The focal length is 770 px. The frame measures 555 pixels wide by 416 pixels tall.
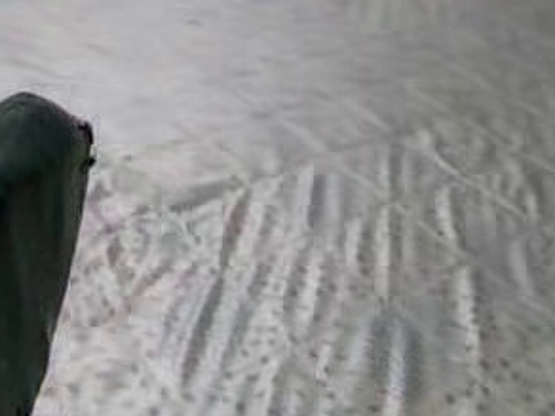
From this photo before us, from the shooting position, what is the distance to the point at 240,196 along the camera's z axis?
0.717m

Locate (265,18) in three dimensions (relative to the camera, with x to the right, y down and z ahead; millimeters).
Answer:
(-17, -256, 1021)

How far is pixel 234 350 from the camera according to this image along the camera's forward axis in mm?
578

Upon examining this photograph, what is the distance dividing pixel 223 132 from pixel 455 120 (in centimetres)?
25.5

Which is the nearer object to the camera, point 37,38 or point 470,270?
point 470,270

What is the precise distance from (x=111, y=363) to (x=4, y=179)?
509 millimetres

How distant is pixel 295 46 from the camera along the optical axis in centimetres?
96.1

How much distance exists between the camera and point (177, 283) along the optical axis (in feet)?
2.054

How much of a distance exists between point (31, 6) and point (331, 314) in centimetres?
64.1

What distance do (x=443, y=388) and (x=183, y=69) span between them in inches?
19.49

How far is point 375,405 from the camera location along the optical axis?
548mm

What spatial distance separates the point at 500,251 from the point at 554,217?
3.20 inches

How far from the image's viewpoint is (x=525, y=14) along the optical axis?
3.521 ft

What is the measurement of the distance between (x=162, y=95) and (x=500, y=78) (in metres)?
0.405

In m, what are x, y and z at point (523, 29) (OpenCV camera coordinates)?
(0.335, -0.243, 1.033)

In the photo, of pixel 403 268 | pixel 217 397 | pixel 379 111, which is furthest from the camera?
pixel 379 111

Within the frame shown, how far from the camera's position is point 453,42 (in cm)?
99.1

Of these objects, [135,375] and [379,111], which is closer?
[135,375]

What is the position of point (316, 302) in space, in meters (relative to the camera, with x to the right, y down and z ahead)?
(0.030, 0.072, 0.619)

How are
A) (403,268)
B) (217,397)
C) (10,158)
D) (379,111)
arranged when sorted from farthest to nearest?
(379,111)
(403,268)
(217,397)
(10,158)

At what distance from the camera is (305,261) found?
656mm

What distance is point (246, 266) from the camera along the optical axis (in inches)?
25.42
